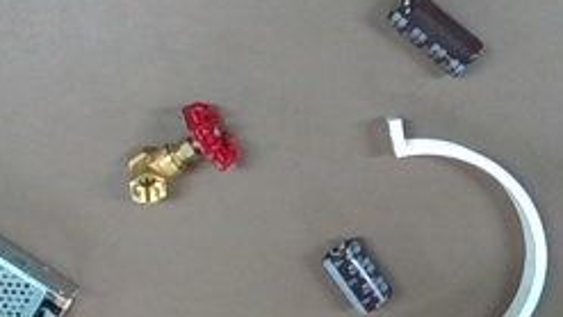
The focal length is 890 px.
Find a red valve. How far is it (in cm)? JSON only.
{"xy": [215, 144], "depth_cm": 58.7}
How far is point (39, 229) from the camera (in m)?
0.643
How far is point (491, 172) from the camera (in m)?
0.594
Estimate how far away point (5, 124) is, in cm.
63.3
